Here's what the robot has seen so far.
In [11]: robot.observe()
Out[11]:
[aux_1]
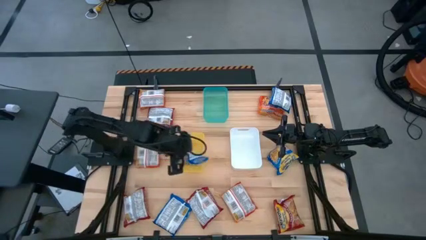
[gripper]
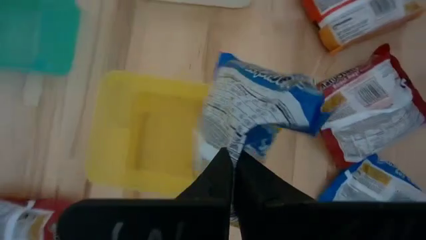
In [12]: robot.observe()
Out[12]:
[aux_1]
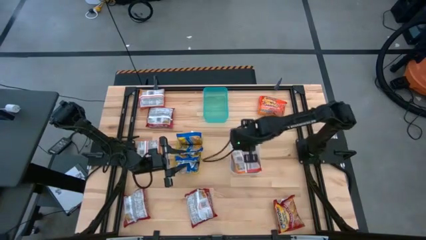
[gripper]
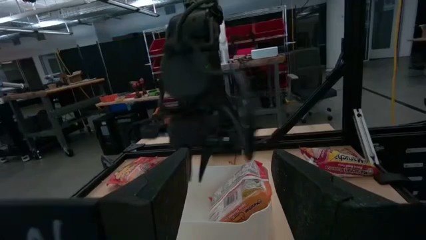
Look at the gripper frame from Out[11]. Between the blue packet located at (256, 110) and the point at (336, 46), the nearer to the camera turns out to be the blue packet located at (256, 110).
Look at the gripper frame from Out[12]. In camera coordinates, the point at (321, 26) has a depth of 4327 mm.
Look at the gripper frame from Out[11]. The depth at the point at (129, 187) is 295 mm.
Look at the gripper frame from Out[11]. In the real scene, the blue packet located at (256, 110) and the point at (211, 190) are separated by 48 mm, point to point.
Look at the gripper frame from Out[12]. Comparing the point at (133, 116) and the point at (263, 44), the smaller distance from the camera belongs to the point at (133, 116).
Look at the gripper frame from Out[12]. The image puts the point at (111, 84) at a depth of 4157 mm.
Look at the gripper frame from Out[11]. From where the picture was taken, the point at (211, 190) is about 64 mm away.
